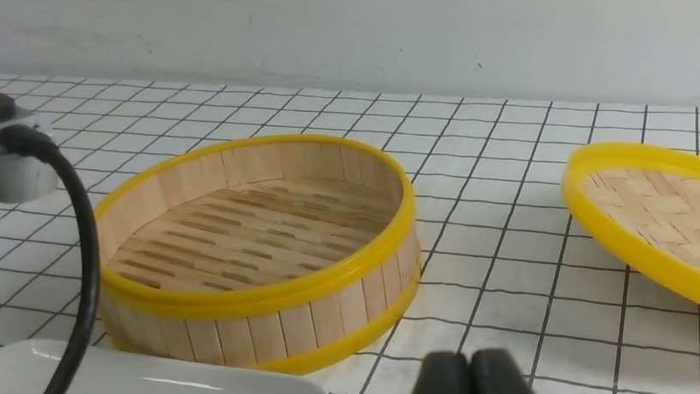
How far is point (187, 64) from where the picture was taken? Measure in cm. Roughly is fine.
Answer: about 95 centimetres
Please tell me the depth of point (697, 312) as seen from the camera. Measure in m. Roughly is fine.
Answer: about 0.49 metres
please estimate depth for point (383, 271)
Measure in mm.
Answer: about 497 millimetres
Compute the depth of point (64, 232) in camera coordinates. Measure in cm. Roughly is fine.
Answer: about 69 centimetres
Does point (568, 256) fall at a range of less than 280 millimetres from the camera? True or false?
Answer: false
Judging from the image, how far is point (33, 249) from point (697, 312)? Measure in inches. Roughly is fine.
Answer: about 20 inches
